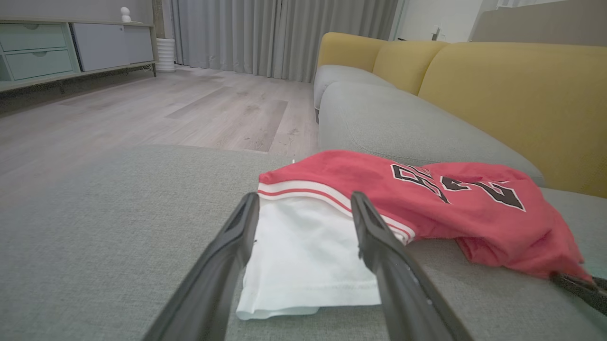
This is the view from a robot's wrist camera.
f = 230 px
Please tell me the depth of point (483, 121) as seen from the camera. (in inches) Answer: 35.3 inches
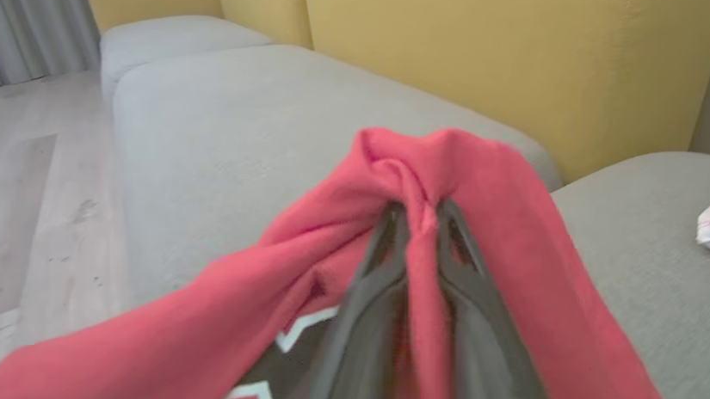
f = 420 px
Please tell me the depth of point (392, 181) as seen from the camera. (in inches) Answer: 4.1 inches
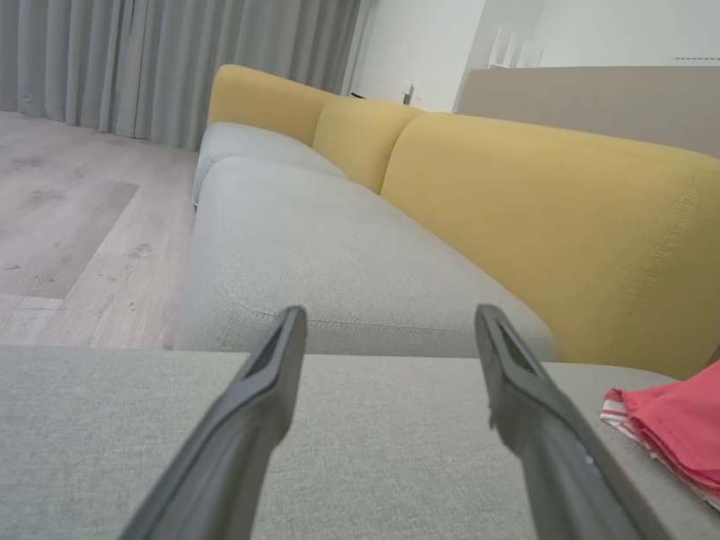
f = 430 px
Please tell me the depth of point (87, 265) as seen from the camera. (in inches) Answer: 47.0 inches
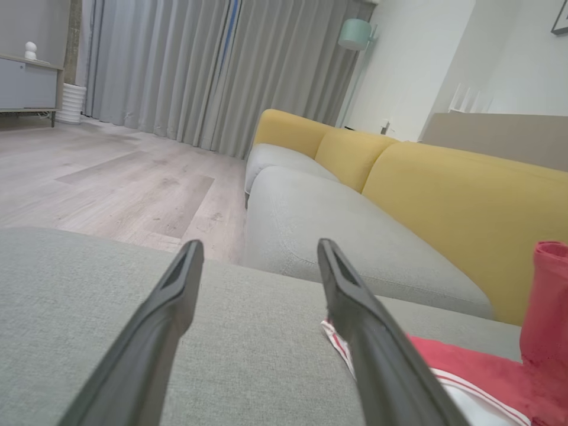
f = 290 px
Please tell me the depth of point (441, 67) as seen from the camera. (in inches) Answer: 71.8 inches
